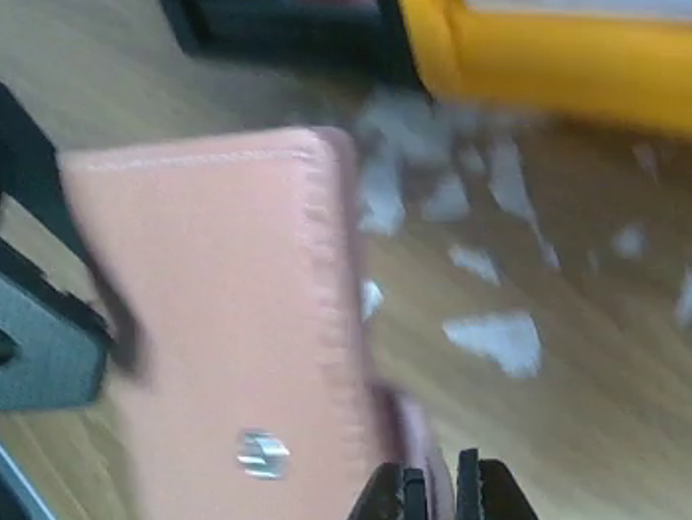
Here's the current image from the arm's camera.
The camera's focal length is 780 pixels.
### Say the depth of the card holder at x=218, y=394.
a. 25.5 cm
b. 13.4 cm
b.

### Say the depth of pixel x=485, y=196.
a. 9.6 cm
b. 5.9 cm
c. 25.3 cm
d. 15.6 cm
c.

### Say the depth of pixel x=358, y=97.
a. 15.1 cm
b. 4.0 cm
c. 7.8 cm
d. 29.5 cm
d.

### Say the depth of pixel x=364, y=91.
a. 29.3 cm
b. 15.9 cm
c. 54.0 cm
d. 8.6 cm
a.

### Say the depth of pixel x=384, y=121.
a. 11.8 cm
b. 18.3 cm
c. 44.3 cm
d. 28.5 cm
d.

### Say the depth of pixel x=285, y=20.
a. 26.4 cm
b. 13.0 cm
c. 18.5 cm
a.

